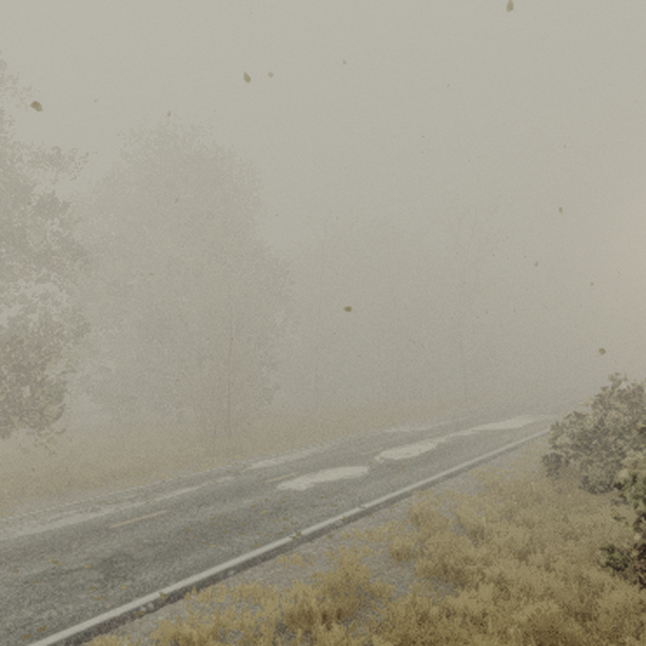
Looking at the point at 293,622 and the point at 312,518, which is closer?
the point at 293,622

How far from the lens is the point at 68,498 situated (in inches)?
619

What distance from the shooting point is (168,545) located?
1024 cm

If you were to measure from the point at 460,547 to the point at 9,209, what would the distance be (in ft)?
58.5

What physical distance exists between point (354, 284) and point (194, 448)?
1281 inches

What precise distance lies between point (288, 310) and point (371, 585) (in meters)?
32.4

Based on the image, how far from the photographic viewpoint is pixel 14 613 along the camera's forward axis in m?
7.43

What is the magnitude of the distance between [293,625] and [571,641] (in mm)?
3350

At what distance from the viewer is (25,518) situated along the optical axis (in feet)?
42.4

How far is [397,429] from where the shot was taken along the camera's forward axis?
26938 millimetres

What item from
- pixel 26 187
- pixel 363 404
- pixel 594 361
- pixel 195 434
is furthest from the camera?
pixel 594 361

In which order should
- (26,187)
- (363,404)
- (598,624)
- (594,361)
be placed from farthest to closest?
1. (594,361)
2. (363,404)
3. (26,187)
4. (598,624)

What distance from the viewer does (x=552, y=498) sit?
1256 cm

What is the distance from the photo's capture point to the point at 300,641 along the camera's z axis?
692 centimetres

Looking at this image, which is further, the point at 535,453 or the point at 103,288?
the point at 103,288

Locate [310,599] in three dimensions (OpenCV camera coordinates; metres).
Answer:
(-0.18, 3.70, 7.23)

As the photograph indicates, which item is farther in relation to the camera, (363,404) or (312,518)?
(363,404)

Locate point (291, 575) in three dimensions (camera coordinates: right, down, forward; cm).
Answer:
(-56, 431, 921)

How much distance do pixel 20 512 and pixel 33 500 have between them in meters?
1.49

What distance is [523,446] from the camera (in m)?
21.2
